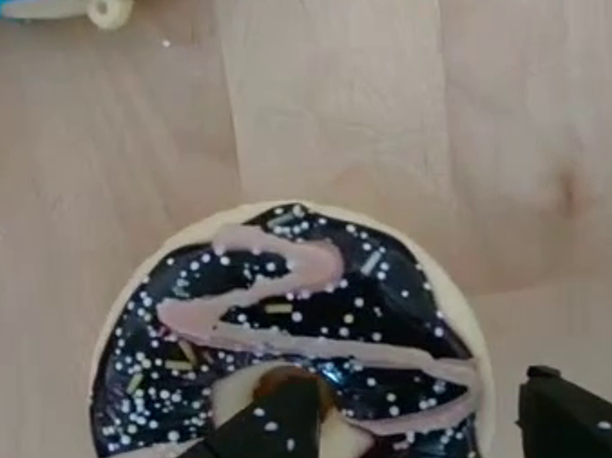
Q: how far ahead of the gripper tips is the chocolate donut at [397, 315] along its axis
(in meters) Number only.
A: 0.005
